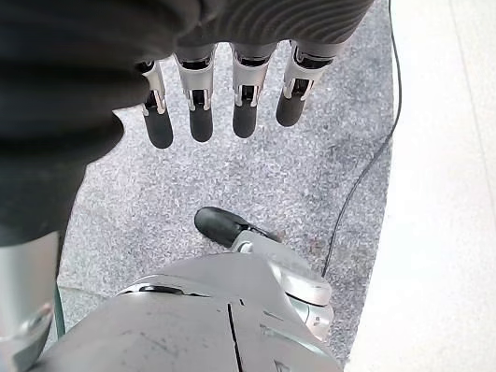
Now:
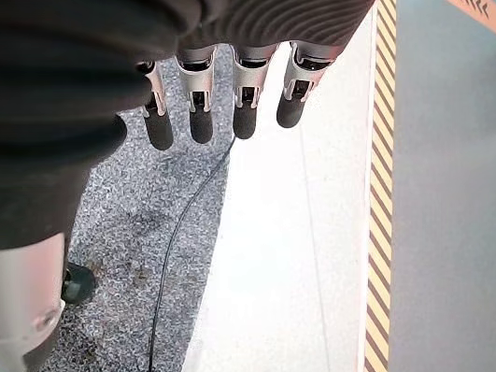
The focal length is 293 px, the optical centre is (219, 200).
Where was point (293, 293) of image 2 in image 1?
[473, 275]
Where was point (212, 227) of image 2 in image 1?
[378, 206]
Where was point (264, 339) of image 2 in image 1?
[440, 317]
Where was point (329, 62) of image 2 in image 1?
on the gripper
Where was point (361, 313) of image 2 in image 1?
out of view
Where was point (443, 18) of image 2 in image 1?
out of view
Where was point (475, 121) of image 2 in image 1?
out of view
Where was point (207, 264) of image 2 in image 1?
[376, 240]
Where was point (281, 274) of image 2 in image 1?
[457, 254]
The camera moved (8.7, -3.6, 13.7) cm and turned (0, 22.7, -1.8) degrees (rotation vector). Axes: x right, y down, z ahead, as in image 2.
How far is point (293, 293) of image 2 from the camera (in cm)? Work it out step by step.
Same point in image 1: (473, 275)
Lens distortion: small
Corrected for the turn = (473, 275) rotated by (0, -22.7, 1.8) degrees = (314, 264)
Shift in y = 264 − 293 = -29 px
Pixels from centre = 264 − 200 = 64 px
Depth = (focal length × move down − pixels from centre × move ahead) / shift = (293 × (-3.6) − 64 × 13.7) / (-29) = (-1054.8 − 876.8) / (-29) = -1931.6 / (-29) = 66.6 cm
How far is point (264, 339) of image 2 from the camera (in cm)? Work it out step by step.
Same point in image 1: (440, 317)
Lens distortion: small
Corrected for the turn = (440, 317) rotated by (0, -22.7, 1.8) degrees = (291, 301)
Shift in y = 301 − 339 = -38 px
Pixels from centre = 301 − 200 = 101 px
Depth = (focal length × move down − pixels from centre × move ahead) / shift = (293 × (-3.6) − 101 × 13.7) / (-38) = (-1054.8 − 1383.7) / (-38) = -2438.5 / (-38) = 64.2 cm
